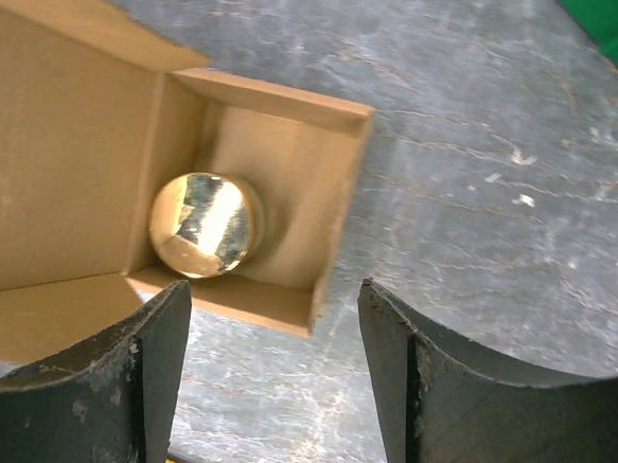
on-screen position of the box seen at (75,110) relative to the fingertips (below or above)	above
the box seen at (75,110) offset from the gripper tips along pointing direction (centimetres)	7
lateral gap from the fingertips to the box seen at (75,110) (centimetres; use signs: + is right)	-8
